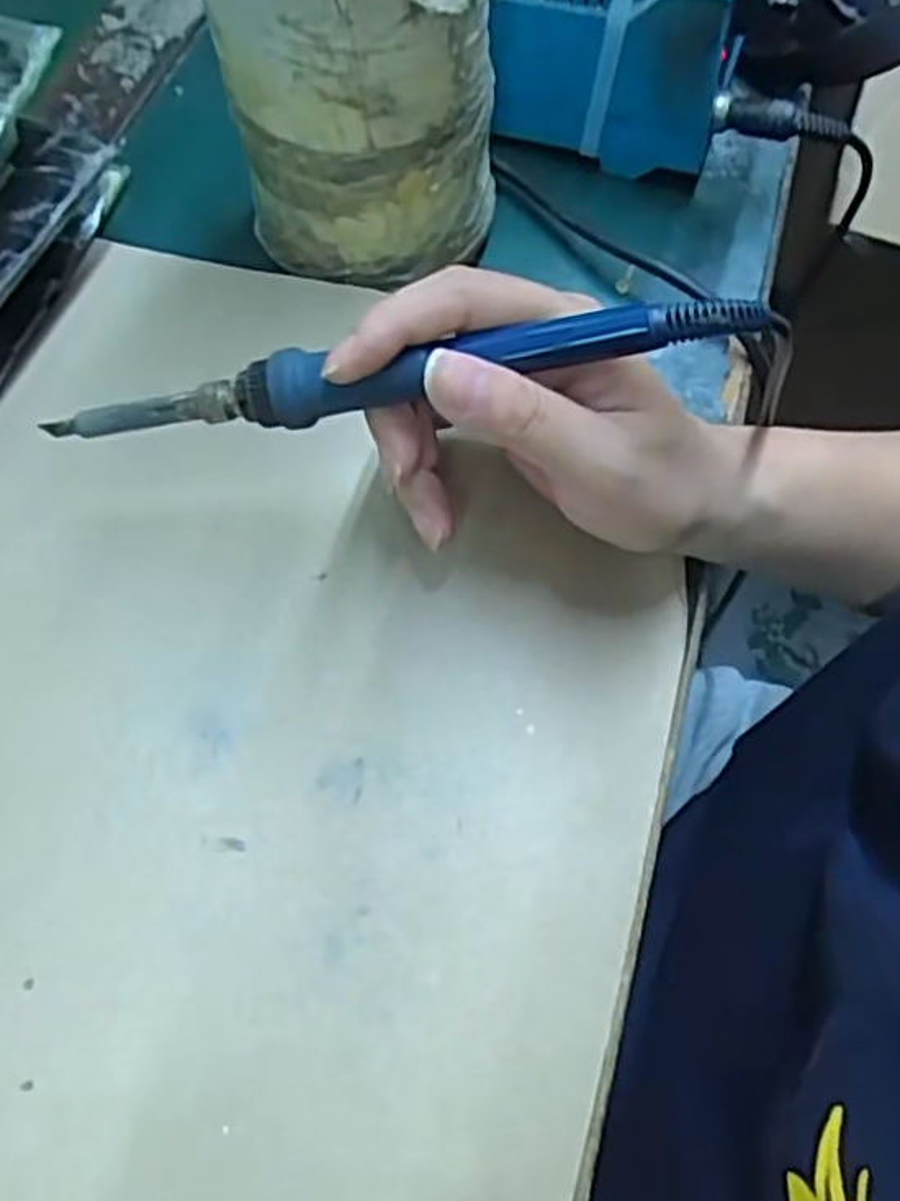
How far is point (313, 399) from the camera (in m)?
0.275
